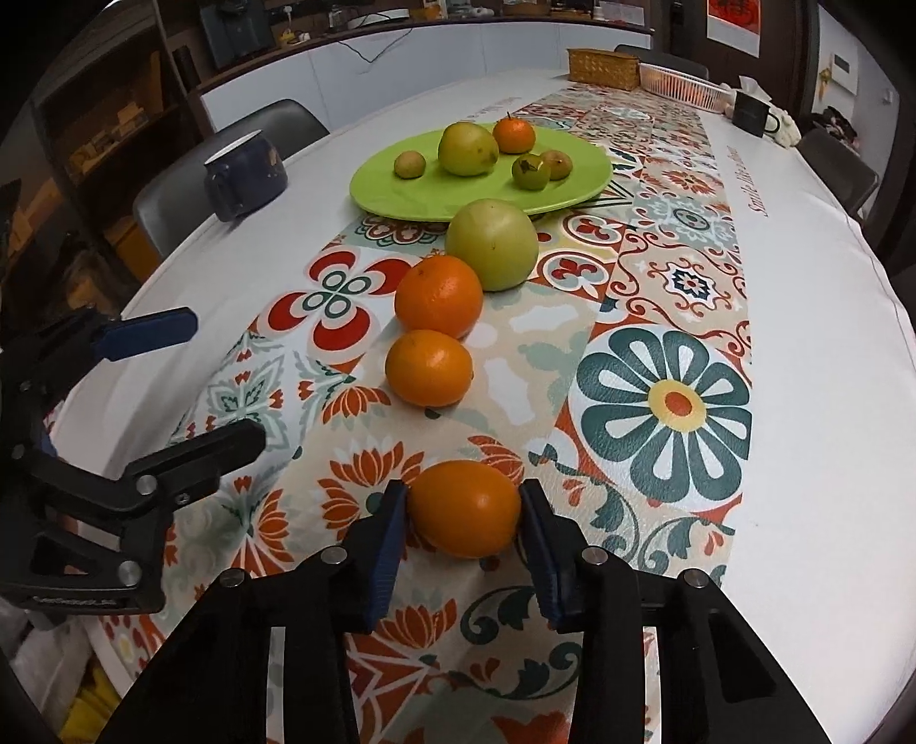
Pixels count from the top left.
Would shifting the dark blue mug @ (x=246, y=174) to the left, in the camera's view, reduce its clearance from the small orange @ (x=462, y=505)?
no
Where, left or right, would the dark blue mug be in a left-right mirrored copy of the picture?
right
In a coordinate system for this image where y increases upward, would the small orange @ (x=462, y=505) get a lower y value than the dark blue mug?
yes
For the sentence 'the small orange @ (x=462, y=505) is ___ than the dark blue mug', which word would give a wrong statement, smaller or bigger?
bigger
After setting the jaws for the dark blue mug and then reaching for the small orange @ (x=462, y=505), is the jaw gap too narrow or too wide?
too wide
